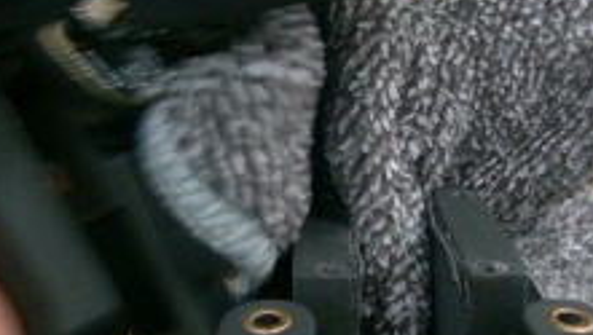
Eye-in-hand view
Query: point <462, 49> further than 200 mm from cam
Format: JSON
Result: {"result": false}
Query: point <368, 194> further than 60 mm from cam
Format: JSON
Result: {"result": true}
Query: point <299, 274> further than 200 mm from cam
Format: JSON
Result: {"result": false}
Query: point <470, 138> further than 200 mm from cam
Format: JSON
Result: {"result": false}
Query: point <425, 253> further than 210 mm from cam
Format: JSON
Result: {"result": false}
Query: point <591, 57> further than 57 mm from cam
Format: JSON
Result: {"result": true}
